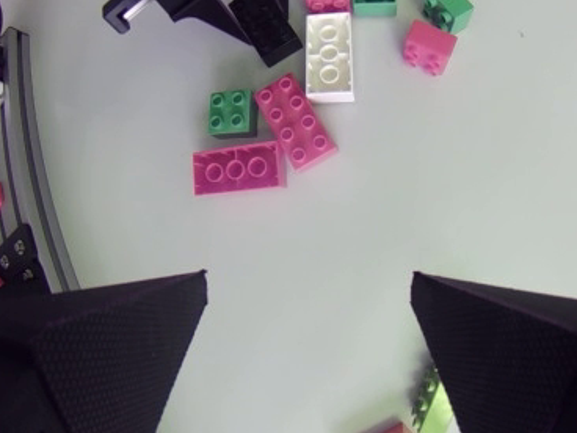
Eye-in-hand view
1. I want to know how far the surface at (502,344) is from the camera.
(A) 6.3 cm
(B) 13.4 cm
A
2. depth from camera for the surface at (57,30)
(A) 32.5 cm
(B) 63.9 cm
A
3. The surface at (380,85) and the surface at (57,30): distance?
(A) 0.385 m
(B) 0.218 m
A
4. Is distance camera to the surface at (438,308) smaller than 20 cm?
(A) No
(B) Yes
B
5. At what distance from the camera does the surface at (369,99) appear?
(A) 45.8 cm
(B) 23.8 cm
B
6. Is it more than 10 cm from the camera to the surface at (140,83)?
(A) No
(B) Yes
B
